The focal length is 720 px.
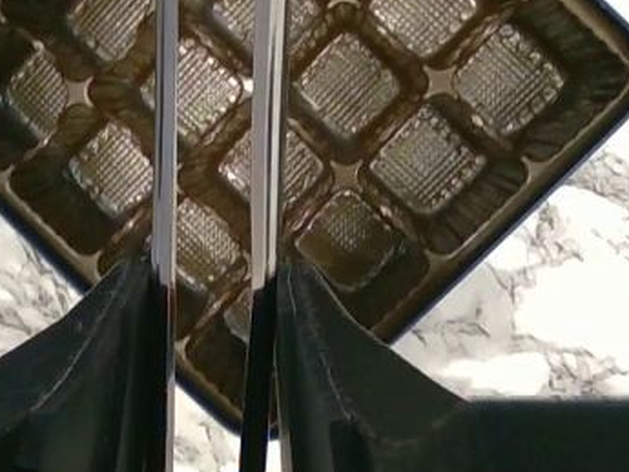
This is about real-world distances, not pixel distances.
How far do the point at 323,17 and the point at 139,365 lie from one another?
0.19 metres

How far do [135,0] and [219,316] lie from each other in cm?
12.9

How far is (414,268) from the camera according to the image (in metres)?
0.25

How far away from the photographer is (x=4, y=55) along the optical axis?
25.5 centimetres

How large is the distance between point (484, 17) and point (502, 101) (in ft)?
0.11

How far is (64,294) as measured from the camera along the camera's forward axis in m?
0.30

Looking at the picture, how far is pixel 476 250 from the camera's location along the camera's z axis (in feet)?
0.76

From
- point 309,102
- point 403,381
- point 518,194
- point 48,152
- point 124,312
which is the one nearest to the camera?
point 403,381

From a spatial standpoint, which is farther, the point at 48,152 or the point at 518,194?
the point at 48,152

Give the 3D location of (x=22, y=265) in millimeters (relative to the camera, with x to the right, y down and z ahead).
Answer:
(-126, 13, 300)

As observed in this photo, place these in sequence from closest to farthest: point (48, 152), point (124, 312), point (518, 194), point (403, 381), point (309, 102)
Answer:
point (403, 381)
point (124, 312)
point (518, 194)
point (48, 152)
point (309, 102)

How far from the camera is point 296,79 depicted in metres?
0.28

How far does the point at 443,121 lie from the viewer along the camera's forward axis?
277mm

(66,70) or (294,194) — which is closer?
(66,70)

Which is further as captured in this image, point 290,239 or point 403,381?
point 290,239

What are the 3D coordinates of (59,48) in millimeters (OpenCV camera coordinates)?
(-94, -69, 252)

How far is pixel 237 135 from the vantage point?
0.917 feet

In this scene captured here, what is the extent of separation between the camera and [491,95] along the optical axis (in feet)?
0.91

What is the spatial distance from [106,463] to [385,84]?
213mm

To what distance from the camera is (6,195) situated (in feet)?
0.79

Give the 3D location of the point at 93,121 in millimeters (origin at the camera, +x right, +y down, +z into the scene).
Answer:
(-86, -45, 269)

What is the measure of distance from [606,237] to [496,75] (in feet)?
0.25

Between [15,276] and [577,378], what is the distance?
9.32 inches
